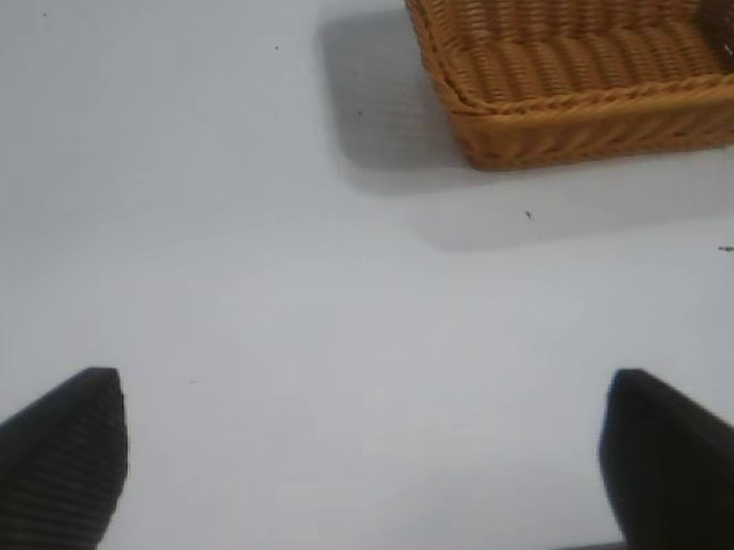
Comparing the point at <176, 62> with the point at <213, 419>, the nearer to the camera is the point at <213, 419>.
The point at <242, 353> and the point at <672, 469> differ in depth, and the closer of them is the point at <672, 469>.
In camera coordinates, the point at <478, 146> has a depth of 411 mm.
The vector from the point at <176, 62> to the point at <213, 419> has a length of 280 mm.
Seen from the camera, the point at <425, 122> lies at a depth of 472 mm.
